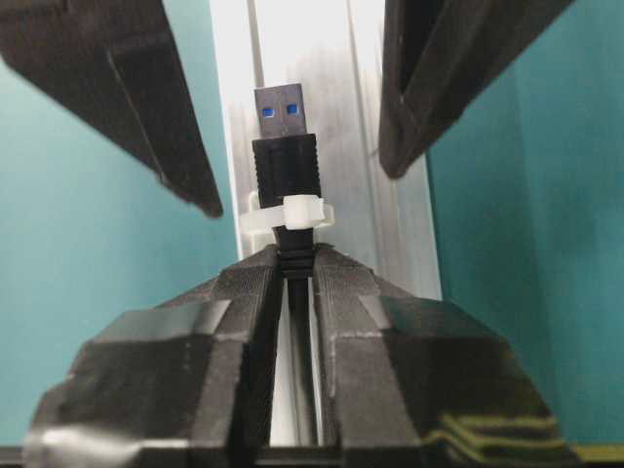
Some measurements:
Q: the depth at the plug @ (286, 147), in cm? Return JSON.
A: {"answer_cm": 15.6}
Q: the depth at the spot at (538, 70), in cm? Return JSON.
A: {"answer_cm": 22.3}
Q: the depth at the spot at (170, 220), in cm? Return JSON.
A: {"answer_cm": 21.3}
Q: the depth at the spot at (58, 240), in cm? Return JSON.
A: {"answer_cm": 21.0}
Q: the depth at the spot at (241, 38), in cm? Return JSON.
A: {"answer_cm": 19.6}
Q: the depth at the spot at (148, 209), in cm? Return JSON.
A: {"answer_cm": 21.3}
